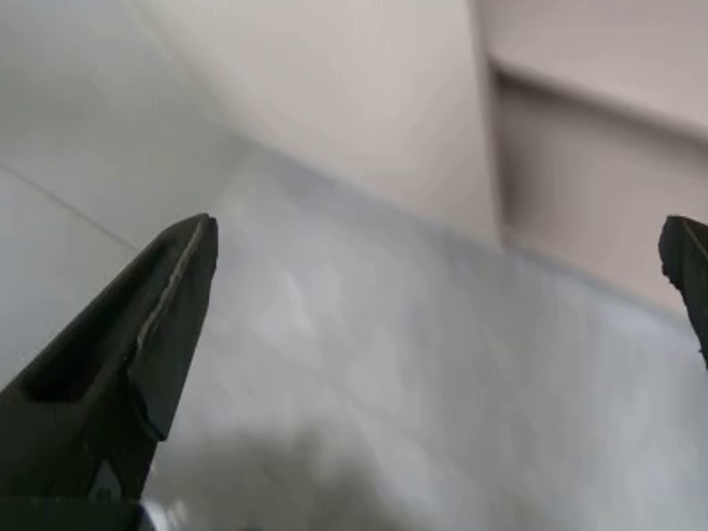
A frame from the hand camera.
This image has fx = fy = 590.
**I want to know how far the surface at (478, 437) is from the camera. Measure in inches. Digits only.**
27.0

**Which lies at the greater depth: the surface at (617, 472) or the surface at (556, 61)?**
surface at (617, 472)

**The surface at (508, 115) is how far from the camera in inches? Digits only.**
26.5

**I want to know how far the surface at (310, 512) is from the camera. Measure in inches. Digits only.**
28.1

